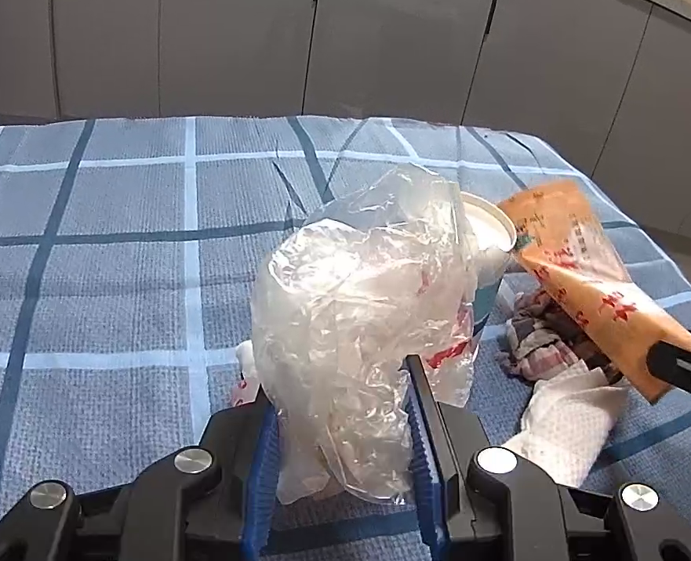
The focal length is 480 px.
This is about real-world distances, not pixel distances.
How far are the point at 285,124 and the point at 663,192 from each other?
1.30 metres

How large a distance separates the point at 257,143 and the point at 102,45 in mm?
1094

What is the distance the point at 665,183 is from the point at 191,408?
149.0 cm

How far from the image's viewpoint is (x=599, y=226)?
0.872ft

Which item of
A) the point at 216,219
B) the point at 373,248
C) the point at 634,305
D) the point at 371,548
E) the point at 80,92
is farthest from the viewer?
the point at 80,92

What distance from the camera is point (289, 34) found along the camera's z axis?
43.29 inches

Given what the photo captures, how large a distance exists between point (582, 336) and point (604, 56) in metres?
1.11

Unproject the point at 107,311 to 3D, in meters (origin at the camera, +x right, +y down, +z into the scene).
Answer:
(-0.136, 0.019, 0.253)

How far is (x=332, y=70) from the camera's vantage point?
3.781 ft

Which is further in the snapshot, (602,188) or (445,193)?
(602,188)

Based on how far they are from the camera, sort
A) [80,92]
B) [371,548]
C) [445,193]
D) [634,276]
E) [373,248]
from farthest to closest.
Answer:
[80,92] > [634,276] > [371,548] > [445,193] > [373,248]

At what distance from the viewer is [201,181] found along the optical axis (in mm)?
362

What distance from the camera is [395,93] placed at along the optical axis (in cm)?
117.8

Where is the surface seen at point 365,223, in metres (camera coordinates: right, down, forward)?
(0.005, -0.014, 0.122)

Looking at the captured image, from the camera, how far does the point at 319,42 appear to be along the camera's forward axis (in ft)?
3.63

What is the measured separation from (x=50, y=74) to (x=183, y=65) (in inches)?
18.59

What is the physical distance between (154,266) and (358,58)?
3.322ft

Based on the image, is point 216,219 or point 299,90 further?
point 299,90

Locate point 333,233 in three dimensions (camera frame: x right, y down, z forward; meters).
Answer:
(-0.003, -0.011, 0.112)

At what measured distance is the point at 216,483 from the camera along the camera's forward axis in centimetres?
7.4

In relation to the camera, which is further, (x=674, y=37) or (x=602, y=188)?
(x=602, y=188)

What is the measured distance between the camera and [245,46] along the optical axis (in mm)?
1129

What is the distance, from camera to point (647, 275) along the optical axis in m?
0.36
